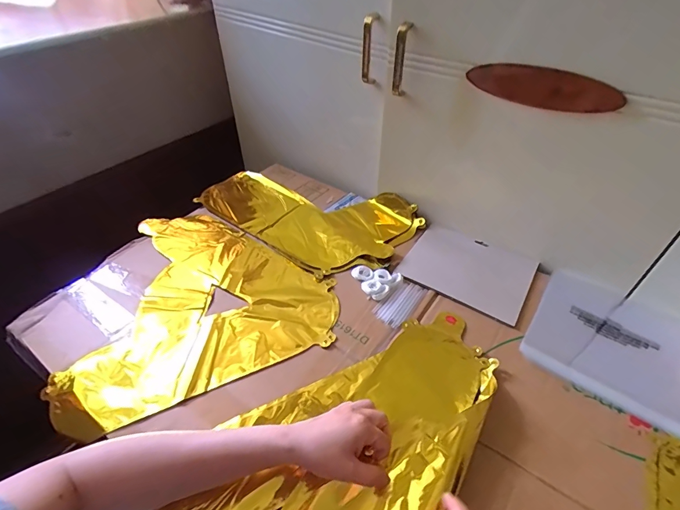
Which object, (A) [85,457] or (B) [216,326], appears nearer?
(A) [85,457]

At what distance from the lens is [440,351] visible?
0.51 metres

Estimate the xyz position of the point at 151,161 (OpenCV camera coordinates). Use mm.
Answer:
(-502, -248, 997)

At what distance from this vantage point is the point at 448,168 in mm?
679

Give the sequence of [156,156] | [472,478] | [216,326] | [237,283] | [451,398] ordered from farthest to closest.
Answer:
1. [156,156]
2. [237,283]
3. [216,326]
4. [451,398]
5. [472,478]

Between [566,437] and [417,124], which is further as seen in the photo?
[417,124]

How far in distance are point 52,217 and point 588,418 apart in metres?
1.07

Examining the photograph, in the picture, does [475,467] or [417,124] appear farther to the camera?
[417,124]

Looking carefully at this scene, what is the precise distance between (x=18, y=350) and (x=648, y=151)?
959 millimetres

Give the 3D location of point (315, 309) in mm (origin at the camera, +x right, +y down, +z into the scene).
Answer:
(-37, 81, 562)

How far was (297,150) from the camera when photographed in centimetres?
108.9

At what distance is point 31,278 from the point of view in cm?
88.1

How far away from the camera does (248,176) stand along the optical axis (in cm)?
82.9

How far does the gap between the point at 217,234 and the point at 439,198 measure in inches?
16.34

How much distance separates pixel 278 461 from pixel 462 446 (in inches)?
7.64

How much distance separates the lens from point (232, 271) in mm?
616

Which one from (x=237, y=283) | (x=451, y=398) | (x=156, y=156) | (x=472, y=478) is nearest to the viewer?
(x=472, y=478)

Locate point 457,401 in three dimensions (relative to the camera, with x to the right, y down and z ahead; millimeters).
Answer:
(143, 178, 457)

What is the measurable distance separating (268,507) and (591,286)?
1.914ft

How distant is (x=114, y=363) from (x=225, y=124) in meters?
0.77

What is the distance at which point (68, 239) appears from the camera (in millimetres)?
898

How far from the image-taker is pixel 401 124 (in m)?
0.65

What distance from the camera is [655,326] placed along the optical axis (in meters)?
0.60
